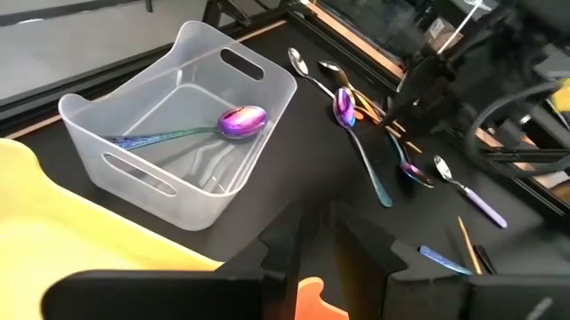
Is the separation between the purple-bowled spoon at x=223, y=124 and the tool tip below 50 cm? yes
